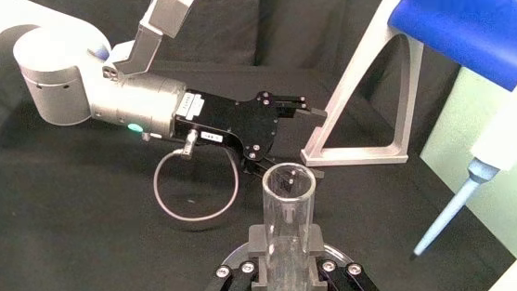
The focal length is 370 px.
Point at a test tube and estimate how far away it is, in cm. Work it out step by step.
Location: (290, 182)
Edges: (266, 236), (308, 236)
Apparent size = 308 − 266 = 42 px
True size ≈ 1.5 cm
Distance from the camera = focal length × true size ÷ apparent size = 370 × 1.5 ÷ 42 = 13.2 cm
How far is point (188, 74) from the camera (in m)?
0.738
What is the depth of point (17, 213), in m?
0.368
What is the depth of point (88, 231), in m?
0.361
